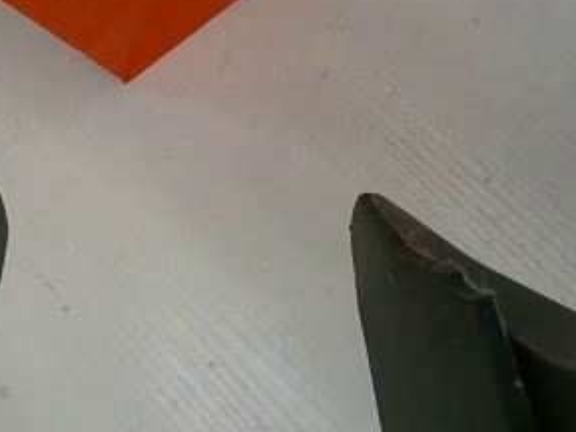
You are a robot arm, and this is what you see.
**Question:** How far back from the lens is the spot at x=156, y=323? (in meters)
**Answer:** 0.350 meters

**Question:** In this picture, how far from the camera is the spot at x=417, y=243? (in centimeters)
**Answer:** 11.9 centimeters

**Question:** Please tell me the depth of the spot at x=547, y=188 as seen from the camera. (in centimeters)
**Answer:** 33.0 centimeters

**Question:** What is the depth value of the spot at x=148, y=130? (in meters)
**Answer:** 0.356 meters

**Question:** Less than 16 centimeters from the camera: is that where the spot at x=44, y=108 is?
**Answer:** No

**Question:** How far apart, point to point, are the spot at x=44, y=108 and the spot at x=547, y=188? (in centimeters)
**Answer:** 22.8 centimeters

